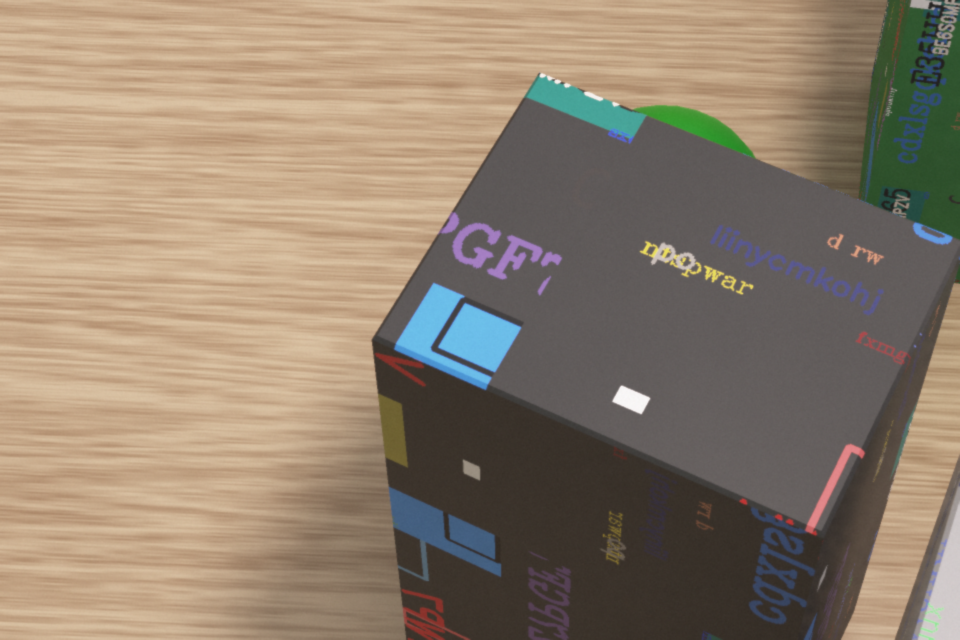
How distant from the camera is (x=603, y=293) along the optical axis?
0.411 meters

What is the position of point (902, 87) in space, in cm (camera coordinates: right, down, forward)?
(10.2, -5.6, 54.3)

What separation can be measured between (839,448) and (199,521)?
0.755 feet

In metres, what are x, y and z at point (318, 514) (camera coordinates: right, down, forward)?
(-0.042, 0.050, 0.578)

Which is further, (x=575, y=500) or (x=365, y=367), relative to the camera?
(x=365, y=367)

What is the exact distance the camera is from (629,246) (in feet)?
1.366

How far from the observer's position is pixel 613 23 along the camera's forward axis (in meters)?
0.660

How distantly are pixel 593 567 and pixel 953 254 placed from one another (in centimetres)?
9.3

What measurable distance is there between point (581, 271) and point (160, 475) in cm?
20.5

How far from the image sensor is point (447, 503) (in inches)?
17.73

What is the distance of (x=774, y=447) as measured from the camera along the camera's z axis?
39.4 cm

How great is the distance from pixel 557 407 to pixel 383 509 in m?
0.186

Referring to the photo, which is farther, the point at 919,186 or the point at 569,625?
the point at 919,186

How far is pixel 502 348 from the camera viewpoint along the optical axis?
40.5 centimetres

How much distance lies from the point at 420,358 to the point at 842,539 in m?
0.090

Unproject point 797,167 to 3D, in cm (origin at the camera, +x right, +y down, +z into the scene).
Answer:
(9.0, -4.3, 63.2)

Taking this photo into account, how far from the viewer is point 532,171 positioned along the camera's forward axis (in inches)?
16.76

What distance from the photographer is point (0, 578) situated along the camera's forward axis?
570 millimetres

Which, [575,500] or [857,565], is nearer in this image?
[575,500]

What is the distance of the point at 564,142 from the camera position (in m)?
0.429

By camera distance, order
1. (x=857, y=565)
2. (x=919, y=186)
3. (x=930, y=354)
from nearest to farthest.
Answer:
(x=930, y=354)
(x=857, y=565)
(x=919, y=186)

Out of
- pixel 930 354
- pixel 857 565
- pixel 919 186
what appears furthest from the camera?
pixel 919 186

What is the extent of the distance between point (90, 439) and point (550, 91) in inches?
8.19
